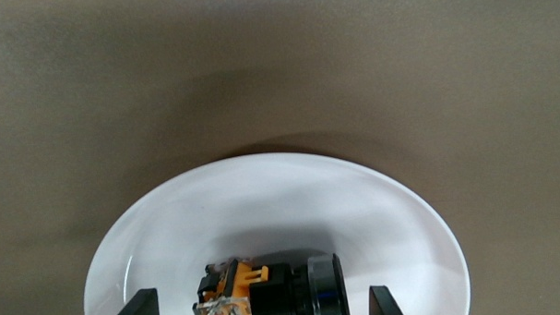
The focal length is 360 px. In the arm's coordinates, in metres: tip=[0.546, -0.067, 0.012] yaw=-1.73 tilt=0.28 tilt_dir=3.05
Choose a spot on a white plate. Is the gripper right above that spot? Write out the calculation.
White plate: at (257, 205)
Spot straight below the gripper: (263, 293)
Offset right in the picture ~ -0.001 m
Offset up in the picture ~ 0.037 m
Picture right, in the arm's axes = (cos(yaw), sin(yaw)) = (cos(-1.73), sin(-1.73)) = (-0.159, -0.987)
Picture up, in the arm's axes = (-sin(yaw), cos(yaw)) = (0.987, -0.159)
Move = offset right * picture right + offset up * picture up = -0.001 * (-0.159, -0.987) + 0.037 * (0.987, -0.159) = (0.037, -0.005) m
New position = tip + move = (0.546, -0.067) + (0.037, -0.005) = (0.583, -0.072) m
Length of the move = sqrt(0.037**2 + (-0.005)**2) = 0.037 m
Lined up (within 0.02 m)? 0.037 >= 0.02, so no
